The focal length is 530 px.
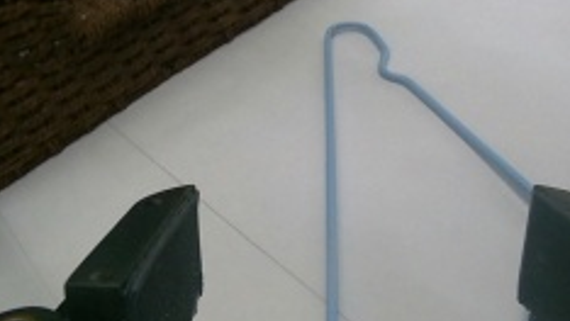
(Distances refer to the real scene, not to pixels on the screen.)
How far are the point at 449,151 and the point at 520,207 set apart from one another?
1.98 inches

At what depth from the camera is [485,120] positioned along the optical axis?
0.282 meters

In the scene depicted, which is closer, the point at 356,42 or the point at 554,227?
the point at 554,227

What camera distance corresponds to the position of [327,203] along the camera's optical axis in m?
0.272

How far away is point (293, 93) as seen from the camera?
0.349 metres

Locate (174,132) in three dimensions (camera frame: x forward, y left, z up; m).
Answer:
(0.355, 0.072, 0.018)

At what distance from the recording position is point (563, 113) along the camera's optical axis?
27.0 cm

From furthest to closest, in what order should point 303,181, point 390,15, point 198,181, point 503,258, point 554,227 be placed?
point 390,15 → point 198,181 → point 303,181 → point 503,258 → point 554,227

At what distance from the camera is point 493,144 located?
0.268 m

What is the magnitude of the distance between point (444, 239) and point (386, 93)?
11.6 cm

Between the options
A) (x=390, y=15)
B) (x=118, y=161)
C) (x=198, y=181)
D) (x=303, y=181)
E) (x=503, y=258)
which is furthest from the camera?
(x=390, y=15)

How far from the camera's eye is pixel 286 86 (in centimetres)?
35.7

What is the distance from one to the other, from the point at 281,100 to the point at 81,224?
0.143 metres

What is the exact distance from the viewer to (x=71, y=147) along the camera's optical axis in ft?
1.231

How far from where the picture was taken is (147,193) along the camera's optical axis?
12.53 inches

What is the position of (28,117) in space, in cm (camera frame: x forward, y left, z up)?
(35.5, 16.6, 2.7)

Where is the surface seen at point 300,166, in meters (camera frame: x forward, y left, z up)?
(0.297, -0.009, -0.004)

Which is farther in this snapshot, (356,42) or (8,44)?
(356,42)

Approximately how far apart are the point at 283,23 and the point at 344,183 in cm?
18.4

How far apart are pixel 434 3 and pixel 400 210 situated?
19.0 cm

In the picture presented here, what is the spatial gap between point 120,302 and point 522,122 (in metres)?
0.255

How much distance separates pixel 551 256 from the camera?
0.290 feet

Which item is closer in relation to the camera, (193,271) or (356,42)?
(193,271)
